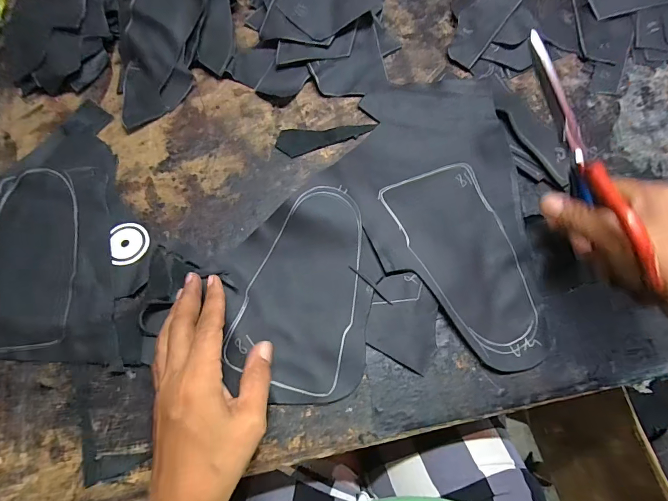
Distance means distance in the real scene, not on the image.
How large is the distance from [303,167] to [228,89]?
12.7 centimetres

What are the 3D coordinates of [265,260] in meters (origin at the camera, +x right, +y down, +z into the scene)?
(-0.059, 0.008, 0.318)

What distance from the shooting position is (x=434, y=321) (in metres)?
0.299

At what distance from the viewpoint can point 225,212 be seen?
1.120 ft

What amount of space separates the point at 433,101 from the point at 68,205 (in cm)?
36.3

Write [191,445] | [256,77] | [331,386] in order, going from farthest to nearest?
[256,77] > [331,386] > [191,445]

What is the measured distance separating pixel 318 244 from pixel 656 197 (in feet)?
0.782

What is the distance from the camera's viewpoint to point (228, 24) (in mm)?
389

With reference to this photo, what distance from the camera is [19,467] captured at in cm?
26.8

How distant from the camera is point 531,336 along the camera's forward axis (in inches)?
11.50

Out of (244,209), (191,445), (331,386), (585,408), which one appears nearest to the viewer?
(191,445)

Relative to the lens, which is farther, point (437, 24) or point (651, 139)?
point (437, 24)

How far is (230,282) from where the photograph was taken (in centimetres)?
31.0

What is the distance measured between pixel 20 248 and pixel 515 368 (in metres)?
0.426

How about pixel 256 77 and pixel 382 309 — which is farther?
pixel 256 77

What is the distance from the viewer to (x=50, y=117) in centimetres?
38.0

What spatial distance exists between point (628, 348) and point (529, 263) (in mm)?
99

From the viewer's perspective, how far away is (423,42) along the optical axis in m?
0.409

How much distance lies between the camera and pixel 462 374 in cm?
28.8

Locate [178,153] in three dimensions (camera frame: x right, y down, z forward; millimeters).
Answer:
(-153, -96, 363)

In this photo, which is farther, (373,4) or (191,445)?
(373,4)

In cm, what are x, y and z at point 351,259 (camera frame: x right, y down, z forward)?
(1.5, 0.8, 31.2)

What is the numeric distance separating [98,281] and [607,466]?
573 millimetres
